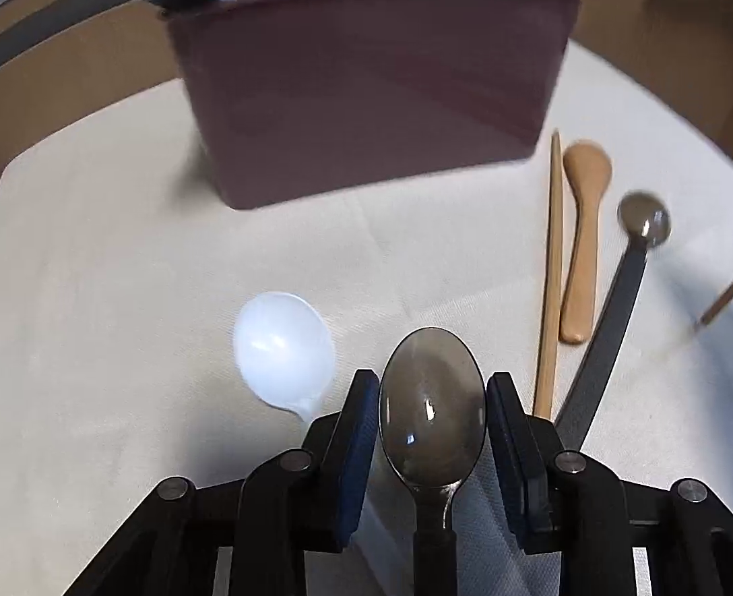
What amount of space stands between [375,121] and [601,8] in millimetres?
393

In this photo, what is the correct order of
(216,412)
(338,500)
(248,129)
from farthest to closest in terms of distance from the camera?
(248,129) → (216,412) → (338,500)

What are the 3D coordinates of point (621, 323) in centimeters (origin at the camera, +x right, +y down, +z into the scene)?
(10.4, 1.2, 14.7)

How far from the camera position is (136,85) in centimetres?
29.3

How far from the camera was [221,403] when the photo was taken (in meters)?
0.143

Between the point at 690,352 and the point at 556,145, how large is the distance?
146mm

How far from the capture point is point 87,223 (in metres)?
0.206

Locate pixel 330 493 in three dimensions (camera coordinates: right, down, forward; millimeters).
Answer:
(-8, 38, 76)

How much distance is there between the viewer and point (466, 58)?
0.506 ft

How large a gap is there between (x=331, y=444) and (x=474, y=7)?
0.164 metres

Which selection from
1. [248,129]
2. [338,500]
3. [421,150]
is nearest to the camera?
[338,500]

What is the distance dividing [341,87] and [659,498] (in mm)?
175

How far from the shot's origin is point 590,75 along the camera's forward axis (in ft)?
0.949

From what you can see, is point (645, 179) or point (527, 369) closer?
point (527, 369)

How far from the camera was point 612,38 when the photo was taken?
36.7 cm

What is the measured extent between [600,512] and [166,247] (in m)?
0.203

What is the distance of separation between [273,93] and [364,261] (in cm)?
8.1

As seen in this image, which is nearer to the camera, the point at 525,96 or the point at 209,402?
the point at 209,402

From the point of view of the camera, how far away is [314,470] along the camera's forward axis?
8.1 cm

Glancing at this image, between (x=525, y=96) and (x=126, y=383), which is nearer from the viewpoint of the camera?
(x=126, y=383)

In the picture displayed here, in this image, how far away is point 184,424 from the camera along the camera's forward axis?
138mm

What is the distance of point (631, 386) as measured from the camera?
0.439 ft

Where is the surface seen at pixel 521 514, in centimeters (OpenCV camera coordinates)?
(2.8, 4.2, 6.9)
